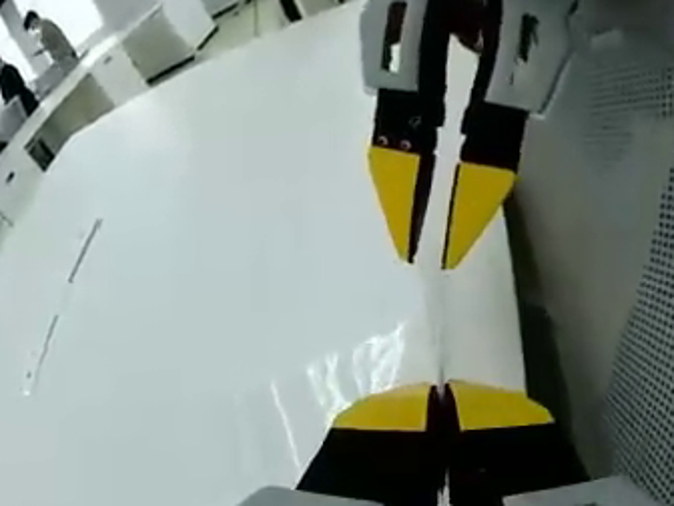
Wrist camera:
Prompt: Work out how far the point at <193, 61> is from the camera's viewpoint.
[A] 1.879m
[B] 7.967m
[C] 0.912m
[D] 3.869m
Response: [D] 3.869m

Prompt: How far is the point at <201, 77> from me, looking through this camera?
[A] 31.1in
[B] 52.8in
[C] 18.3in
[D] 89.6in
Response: [A] 31.1in

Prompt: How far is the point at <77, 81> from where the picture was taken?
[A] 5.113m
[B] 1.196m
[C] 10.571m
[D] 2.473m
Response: [D] 2.473m

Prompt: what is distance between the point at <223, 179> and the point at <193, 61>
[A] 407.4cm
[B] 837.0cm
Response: [A] 407.4cm

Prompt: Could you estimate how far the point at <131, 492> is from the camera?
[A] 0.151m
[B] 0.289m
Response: [B] 0.289m

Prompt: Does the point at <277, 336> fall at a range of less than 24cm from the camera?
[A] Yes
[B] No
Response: [B] No

